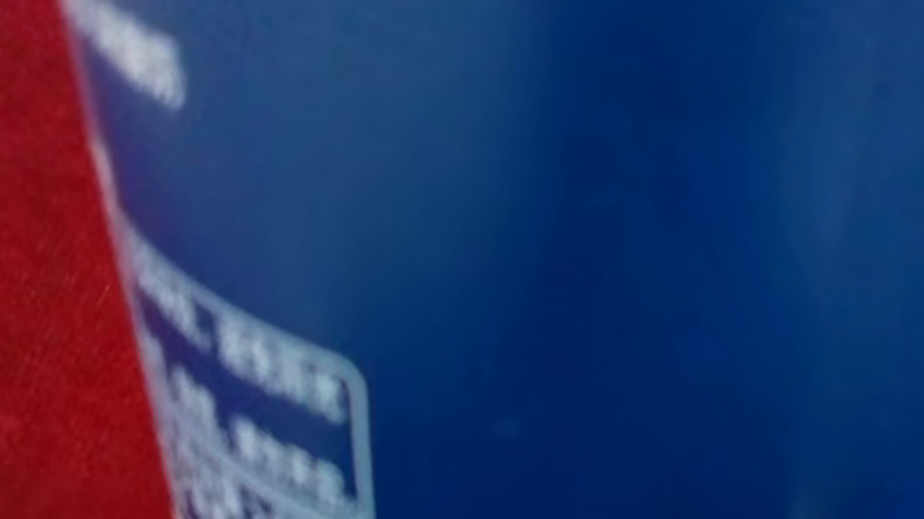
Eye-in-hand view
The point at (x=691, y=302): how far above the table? 13.1 inches
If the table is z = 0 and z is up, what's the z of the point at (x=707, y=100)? 13.3 inches
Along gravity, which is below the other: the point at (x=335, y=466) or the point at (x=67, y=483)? the point at (x=67, y=483)
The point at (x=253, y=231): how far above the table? 13.0 inches
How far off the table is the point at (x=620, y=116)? 13.3 inches
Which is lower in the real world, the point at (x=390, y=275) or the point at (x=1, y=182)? the point at (x=1, y=182)
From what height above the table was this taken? 15.0 inches
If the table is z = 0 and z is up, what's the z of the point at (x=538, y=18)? 13.3 inches
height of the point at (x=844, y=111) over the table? 13.3 inches
